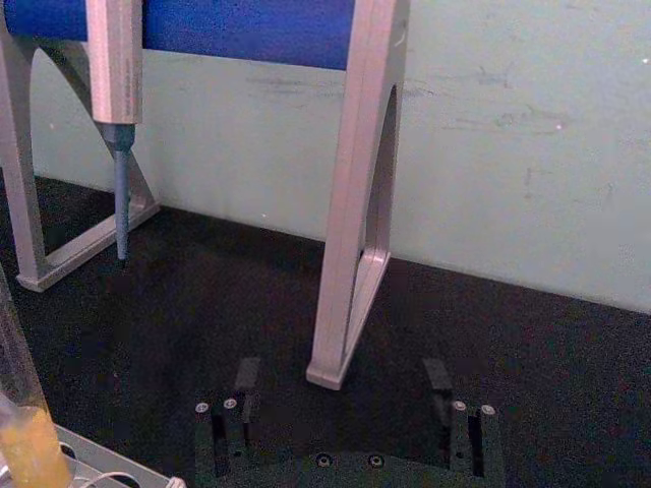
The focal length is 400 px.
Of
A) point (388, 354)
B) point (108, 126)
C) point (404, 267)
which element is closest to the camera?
point (108, 126)

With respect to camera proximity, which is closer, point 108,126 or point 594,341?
point 108,126

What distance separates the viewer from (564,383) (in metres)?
0.30

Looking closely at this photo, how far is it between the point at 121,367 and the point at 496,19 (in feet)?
1.24

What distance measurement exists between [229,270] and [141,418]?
0.16m

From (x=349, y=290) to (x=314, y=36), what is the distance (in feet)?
0.49

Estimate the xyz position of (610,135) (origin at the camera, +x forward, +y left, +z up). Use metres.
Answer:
(0.305, -0.221, 0.084)

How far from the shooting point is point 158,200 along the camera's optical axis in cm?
49.8

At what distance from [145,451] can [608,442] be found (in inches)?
11.73

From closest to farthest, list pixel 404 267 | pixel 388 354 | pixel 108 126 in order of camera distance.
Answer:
pixel 108 126, pixel 388 354, pixel 404 267

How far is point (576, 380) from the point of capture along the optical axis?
0.982 feet

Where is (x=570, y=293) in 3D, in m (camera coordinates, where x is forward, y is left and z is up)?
(0.381, -0.237, -0.047)

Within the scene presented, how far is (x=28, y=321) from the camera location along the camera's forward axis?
0.33m

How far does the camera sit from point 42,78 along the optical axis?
0.46m

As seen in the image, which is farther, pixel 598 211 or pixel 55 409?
pixel 598 211

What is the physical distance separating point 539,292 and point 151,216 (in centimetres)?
42.8

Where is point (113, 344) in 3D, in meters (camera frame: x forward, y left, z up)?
(0.314, 0.165, -0.079)

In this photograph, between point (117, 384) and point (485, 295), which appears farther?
point (485, 295)

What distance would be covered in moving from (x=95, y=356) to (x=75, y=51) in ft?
0.83

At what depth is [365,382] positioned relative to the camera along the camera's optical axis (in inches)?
11.57

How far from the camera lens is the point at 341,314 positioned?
26.3 centimetres

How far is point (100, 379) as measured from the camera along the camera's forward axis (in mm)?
288

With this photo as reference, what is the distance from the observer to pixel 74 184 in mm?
529
